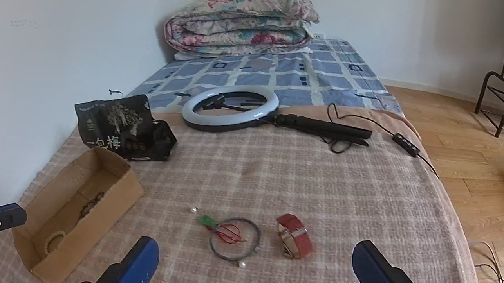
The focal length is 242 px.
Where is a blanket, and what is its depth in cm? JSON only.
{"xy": [291, 171], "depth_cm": 42.2}
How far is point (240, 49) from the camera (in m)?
1.075
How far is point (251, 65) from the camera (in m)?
0.941
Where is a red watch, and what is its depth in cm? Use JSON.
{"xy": [295, 238], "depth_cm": 26.5}
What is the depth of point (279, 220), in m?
0.295
